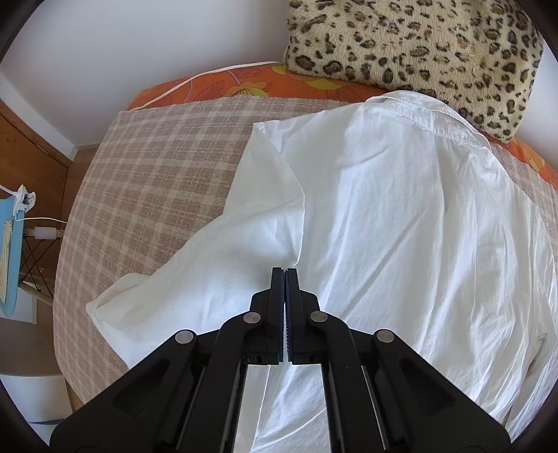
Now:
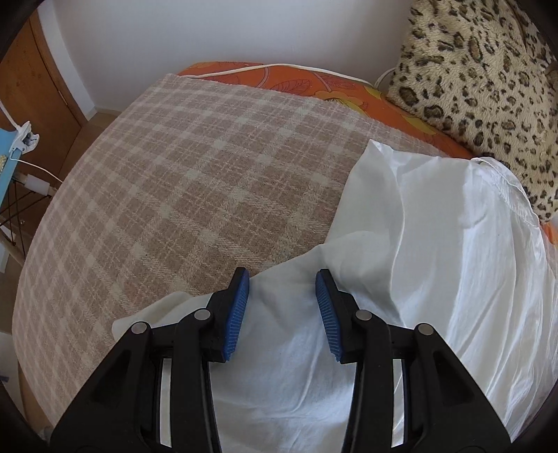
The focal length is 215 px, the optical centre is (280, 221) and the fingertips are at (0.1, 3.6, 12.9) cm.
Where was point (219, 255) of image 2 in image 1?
[166, 236]
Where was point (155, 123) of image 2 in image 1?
[119, 157]
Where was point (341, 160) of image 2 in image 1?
[238, 145]
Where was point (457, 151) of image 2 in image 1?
[367, 94]
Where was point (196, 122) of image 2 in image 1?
[144, 148]
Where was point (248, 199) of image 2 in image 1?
[177, 195]
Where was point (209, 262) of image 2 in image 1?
[162, 243]
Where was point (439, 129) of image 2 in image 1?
[345, 80]
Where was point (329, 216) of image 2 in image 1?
[226, 192]
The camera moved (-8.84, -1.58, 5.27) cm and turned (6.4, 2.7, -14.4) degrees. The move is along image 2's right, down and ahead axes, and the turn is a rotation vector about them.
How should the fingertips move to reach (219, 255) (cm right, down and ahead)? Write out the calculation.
In image 1: (166, 236)
Lens distortion: too large to triangulate
Estimated depth ≈ 13.7 cm
Right of the camera ≈ -4.1 cm
Down from the camera ≈ 2.3 cm
From the fingertips = (right, down, depth) - fingertips = (-4.1, 2.3, 13.7) - (0.1, 3.6, 12.9) = (-4.2, -1.3, 0.8) cm
Between the fingers? maybe
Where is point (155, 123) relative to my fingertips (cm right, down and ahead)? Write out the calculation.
In image 1: (119, 157)
Lens distortion: too large to triangulate
Estimated depth ≈ 20.9 cm
Right of the camera ≈ -15.1 cm
Down from the camera ≈ -11.8 cm
From the fingertips = (right, down, depth) - fingertips = (-15.1, -11.8, 20.9) - (0.1, 3.6, 12.9) = (-15.2, -15.4, 8.0) cm
Between the fingers? no
